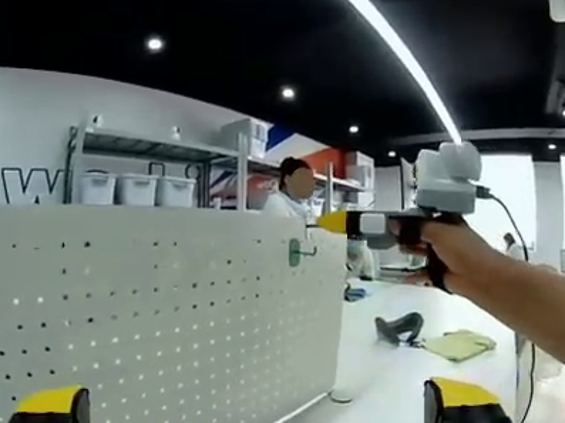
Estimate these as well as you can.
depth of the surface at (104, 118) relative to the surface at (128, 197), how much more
Approximately 1.2 feet.
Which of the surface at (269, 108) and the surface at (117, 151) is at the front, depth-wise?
The surface at (117, 151).
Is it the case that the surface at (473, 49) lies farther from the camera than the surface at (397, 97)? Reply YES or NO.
NO.
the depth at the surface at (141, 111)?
Approximately 8.8 feet.
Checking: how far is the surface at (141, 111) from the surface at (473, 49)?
Approximately 11.4 feet.
